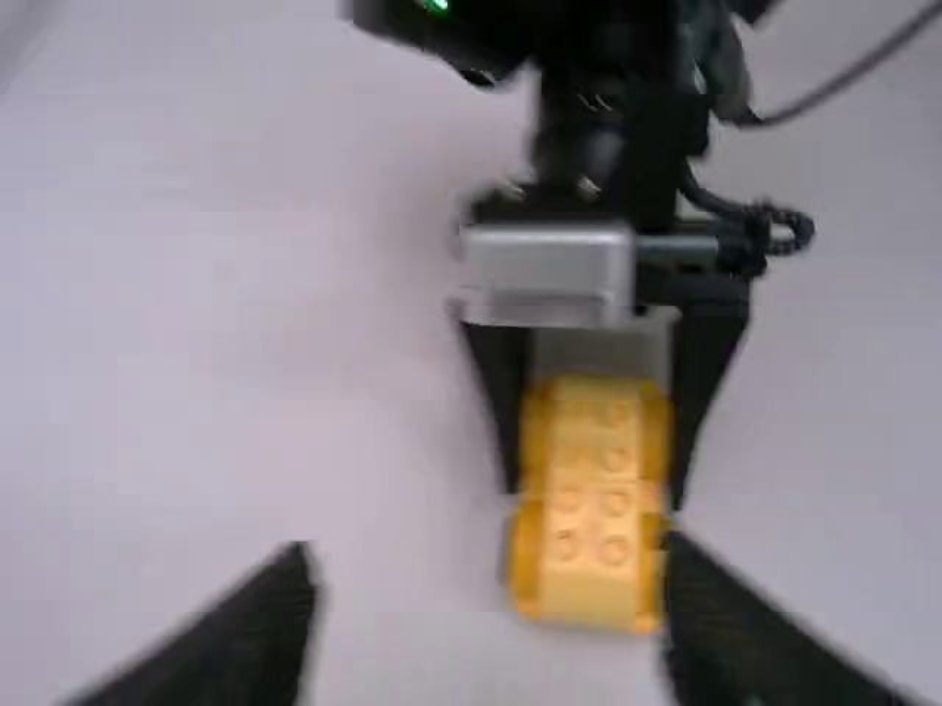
### Determine whether the yellow block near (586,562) is within 25cm of the end-effector fingertips. True or false?
true

